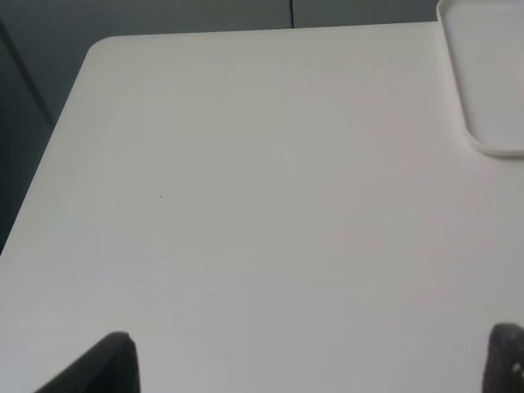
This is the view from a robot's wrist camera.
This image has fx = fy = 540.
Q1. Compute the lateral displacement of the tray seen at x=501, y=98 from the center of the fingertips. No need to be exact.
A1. Right 19 centimeters

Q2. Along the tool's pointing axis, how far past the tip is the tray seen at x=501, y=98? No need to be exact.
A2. ~38 centimeters

